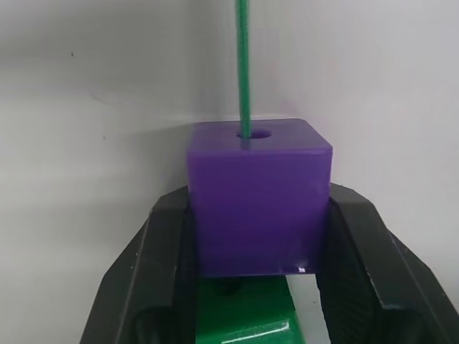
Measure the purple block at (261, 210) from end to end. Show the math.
Physical size ≈ 3.6 cm
Opposite edges: (258, 121), (264, 274)
Size in pixels = √((264 - 258)² + (274 - 121)²) = 153 px
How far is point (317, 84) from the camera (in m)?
0.096
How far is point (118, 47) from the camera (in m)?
0.094
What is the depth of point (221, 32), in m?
0.092
